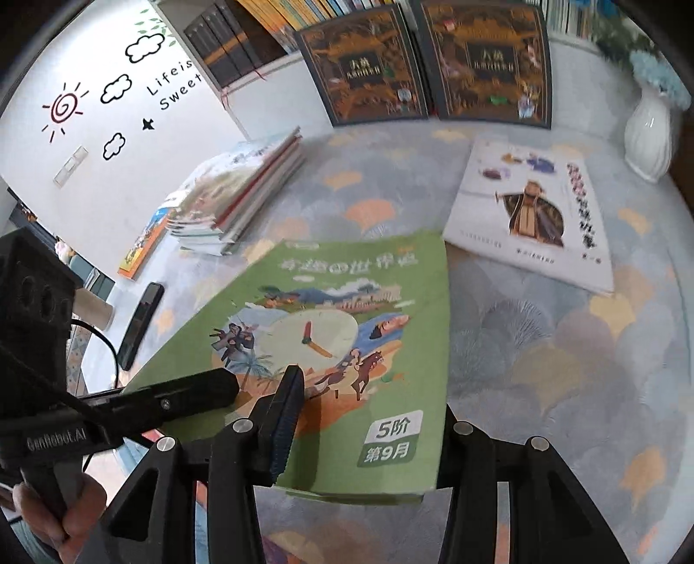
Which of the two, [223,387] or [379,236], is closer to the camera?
[223,387]

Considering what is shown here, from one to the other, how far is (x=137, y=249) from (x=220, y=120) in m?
1.534

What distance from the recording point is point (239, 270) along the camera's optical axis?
30.6 centimetres

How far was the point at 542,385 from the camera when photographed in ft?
0.480

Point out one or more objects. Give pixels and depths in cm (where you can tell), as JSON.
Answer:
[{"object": "white vase", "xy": [651, 135]}, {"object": "black phone", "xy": [141, 321], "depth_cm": 34.0}, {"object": "patterned cloth", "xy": [564, 369], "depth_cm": 14.4}, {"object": "white picture book", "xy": [529, 217], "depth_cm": 20.7}, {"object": "green book", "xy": [347, 313], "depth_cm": 17.6}]

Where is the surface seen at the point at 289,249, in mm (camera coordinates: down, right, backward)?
(-59, -63, -266)

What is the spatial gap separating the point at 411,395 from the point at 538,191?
26.8cm

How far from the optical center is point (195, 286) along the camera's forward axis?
32.9 centimetres

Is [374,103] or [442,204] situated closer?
[442,204]

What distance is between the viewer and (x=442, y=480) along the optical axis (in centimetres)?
6.5

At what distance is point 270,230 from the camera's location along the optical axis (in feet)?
1.061

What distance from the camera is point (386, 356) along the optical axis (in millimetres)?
128

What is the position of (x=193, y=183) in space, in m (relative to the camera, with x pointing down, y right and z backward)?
(-0.354, -0.451, -0.611)

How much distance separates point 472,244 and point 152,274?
553mm

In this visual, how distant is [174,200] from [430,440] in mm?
766

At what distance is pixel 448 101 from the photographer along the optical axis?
1.048ft

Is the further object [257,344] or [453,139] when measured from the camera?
[453,139]

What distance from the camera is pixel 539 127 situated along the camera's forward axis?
0.920 ft
